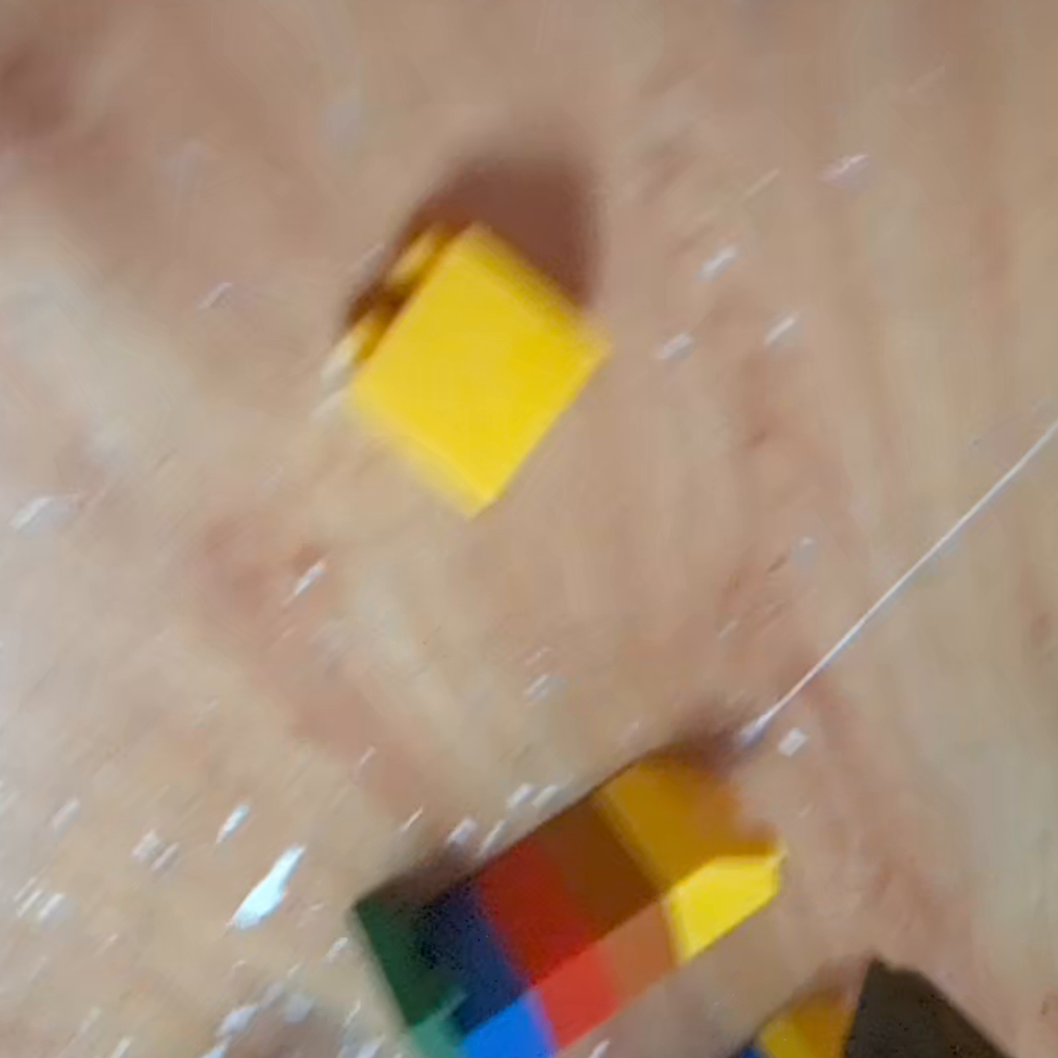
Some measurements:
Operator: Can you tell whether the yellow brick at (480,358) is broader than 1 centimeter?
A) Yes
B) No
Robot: A
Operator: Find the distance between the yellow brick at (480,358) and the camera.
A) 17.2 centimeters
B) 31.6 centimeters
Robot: A
